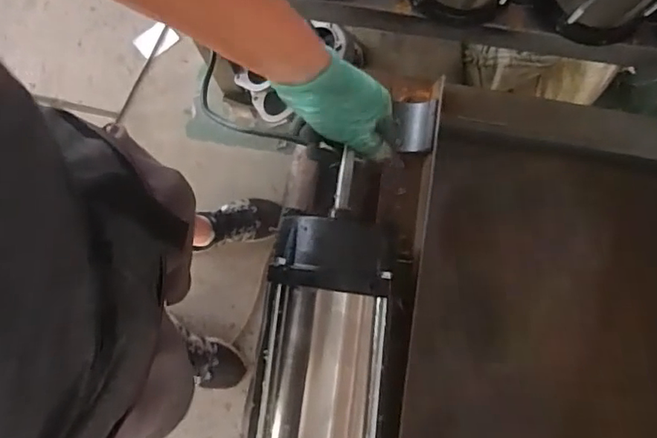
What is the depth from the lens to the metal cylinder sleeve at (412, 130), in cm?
61.1
